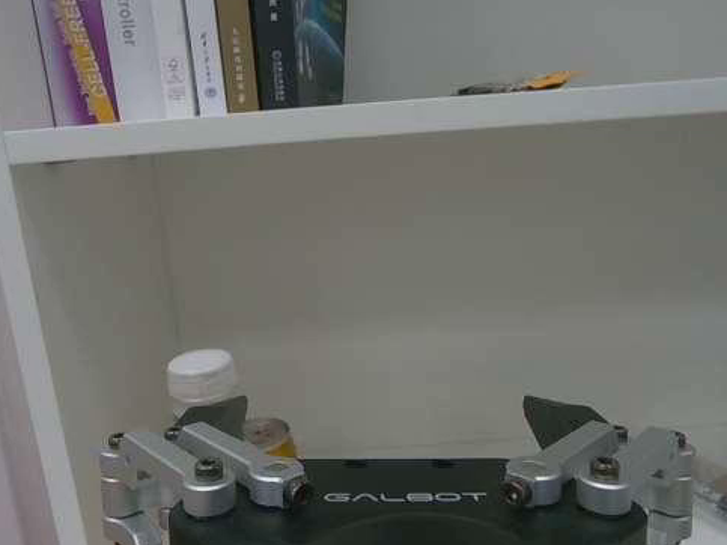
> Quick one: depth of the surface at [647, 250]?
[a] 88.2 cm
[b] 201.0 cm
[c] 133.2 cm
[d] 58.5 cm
[d] 58.5 cm
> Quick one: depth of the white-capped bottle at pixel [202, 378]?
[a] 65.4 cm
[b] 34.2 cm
[b] 34.2 cm
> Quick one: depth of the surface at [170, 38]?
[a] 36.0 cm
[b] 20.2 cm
[a] 36.0 cm
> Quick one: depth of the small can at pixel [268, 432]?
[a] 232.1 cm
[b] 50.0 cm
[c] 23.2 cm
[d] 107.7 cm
[b] 50.0 cm
